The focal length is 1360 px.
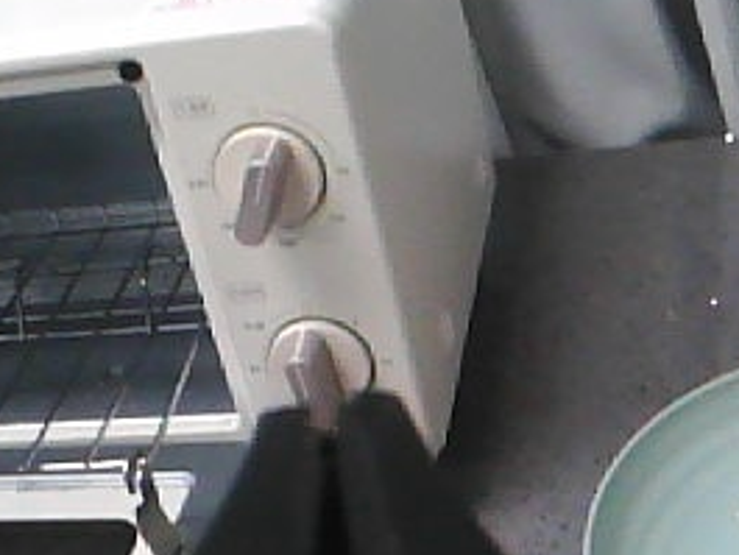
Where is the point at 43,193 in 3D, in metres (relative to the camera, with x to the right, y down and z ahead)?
(-0.161, -0.041, 0.670)

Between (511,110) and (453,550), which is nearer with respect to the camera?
(453,550)

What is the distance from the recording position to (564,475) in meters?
0.520

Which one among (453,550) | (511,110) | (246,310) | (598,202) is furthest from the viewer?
(511,110)

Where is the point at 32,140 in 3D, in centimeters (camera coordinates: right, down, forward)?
(-16.3, -6.6, 65.2)

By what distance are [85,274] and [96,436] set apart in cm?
13.2

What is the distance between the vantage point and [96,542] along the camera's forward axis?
54.2cm

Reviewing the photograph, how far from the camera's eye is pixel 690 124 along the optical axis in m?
0.737

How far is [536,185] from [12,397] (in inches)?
11.27

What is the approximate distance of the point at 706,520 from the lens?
18.96 inches

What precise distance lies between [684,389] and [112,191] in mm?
283

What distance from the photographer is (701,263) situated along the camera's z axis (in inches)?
24.41

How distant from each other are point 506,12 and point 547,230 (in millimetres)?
139

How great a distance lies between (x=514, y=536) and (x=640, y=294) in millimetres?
155

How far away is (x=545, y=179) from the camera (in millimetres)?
712

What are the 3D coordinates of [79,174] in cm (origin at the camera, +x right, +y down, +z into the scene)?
(-14.0, -5.0, 65.6)

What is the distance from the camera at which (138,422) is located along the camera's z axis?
21.11 inches

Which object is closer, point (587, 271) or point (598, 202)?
point (587, 271)

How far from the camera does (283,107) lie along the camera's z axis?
1.397 feet

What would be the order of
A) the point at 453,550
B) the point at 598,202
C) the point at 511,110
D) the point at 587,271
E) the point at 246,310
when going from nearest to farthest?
the point at 453,550
the point at 246,310
the point at 587,271
the point at 598,202
the point at 511,110

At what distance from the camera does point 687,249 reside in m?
0.631

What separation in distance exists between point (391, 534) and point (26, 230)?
0.617 metres
